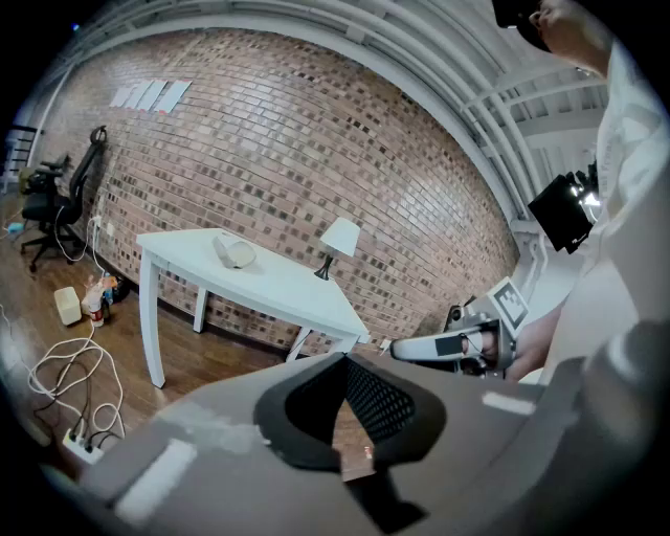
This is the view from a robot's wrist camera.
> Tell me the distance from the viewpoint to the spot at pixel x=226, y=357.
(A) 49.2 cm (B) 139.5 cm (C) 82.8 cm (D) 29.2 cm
C
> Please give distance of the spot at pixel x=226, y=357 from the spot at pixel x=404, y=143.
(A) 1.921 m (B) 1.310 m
A
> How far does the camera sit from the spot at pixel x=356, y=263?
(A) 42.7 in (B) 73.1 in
A
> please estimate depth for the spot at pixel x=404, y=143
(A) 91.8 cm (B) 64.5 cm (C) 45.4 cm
A
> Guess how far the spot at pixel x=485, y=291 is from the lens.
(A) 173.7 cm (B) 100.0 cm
A
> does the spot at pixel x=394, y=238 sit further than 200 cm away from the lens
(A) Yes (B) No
B
